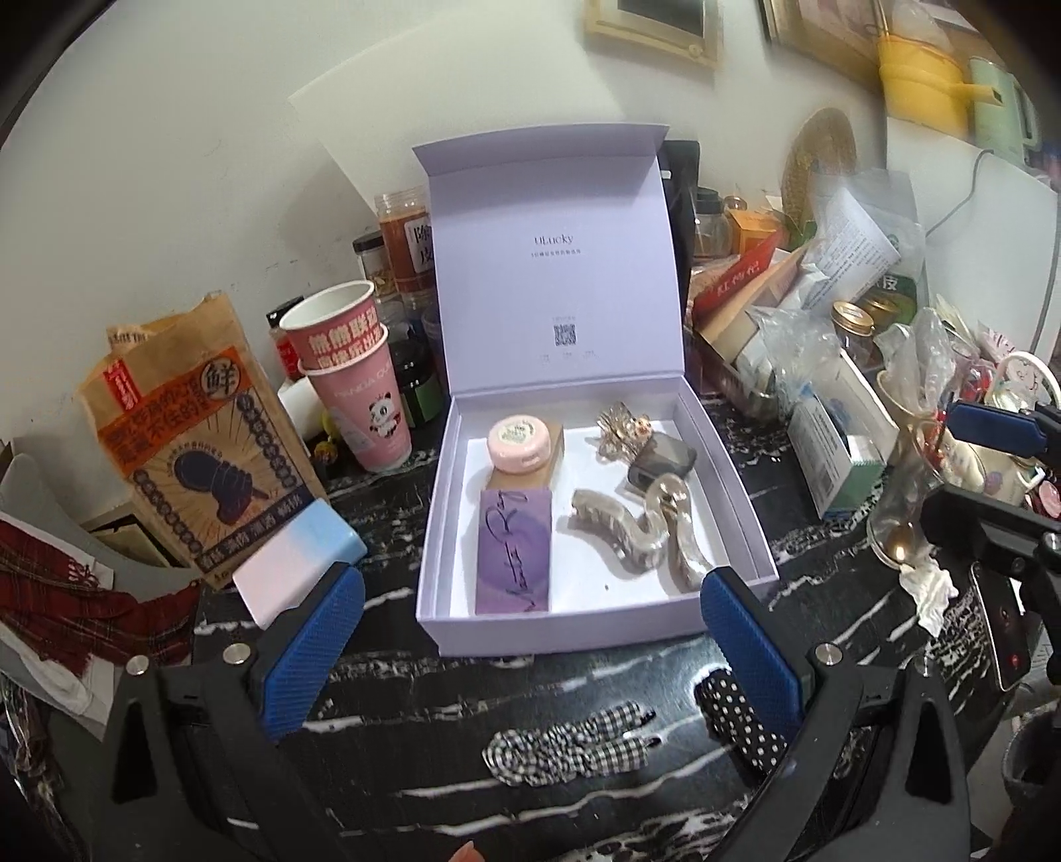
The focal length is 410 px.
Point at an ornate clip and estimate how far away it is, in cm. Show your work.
Pixel: (624, 432)
Edges: (609, 458), (631, 414)
Span in the image = √((631 − 609)² + (458 − 414)²) = 49 px
True span ≈ 4.6 cm
Depth = focal length × true span / span in the image = 410 × 4.6 / 49 = 38.5 cm
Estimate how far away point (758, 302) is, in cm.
34.9
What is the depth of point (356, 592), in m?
0.102
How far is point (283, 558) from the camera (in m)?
0.287
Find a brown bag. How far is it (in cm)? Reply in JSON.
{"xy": [189, 420], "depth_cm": 23.0}
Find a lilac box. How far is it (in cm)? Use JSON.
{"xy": [554, 252], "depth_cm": 33.9}
